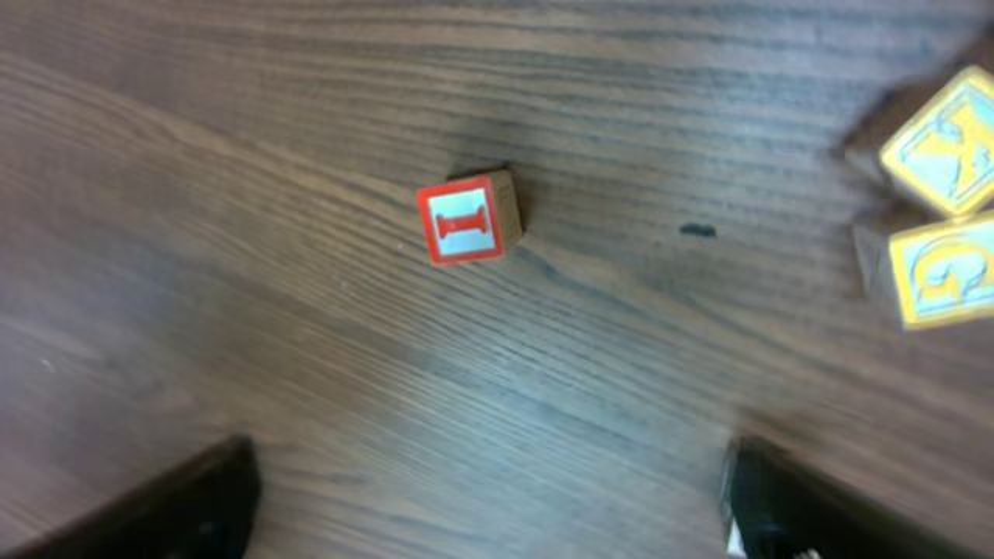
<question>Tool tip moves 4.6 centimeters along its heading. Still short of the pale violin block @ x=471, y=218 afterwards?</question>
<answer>Yep</answer>
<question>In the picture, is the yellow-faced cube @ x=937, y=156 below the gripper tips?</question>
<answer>Nope</answer>
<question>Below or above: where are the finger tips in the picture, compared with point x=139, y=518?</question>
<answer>Above</answer>
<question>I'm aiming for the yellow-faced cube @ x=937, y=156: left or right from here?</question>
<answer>Right</answer>
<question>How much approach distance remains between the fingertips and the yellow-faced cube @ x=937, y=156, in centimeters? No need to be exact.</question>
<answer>~7 centimeters</answer>
